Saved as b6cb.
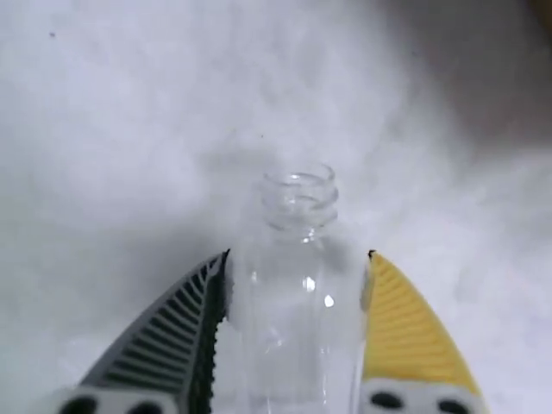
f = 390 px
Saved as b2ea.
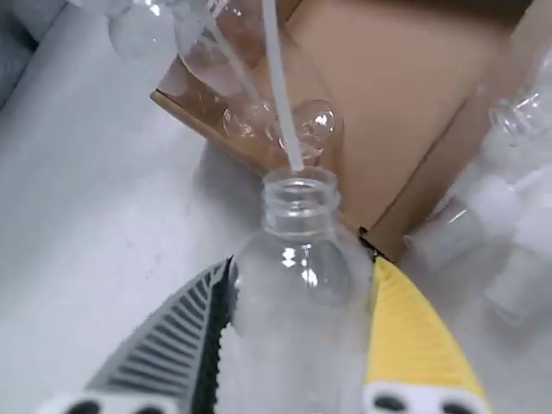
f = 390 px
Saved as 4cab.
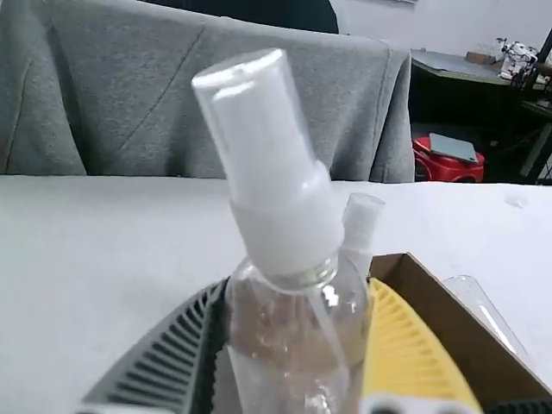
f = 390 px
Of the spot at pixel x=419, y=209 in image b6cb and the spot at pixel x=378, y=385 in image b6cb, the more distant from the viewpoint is the spot at pixel x=419, y=209 in image b6cb.
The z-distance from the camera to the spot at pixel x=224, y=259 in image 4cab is 38 cm.
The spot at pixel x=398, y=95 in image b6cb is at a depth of 11 cm.
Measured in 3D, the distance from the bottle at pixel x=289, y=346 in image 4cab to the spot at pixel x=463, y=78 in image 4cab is 201 cm.
